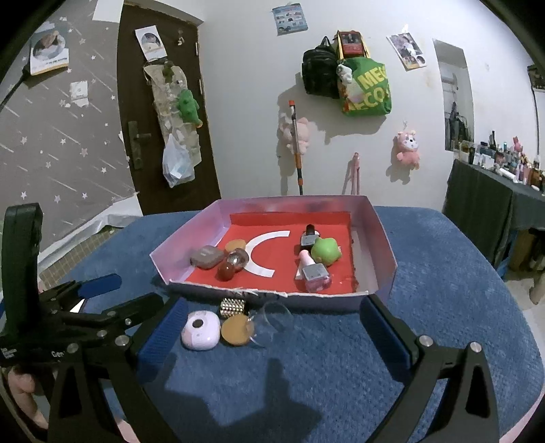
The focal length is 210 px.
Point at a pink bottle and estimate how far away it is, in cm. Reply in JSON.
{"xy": [316, 277], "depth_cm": 25.7}
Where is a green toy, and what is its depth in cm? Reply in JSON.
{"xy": [326, 251], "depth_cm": 29.0}
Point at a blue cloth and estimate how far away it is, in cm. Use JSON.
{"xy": [322, 385], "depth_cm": 15.2}
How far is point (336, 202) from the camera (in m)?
0.384
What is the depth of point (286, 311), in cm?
24.0
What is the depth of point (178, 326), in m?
0.090
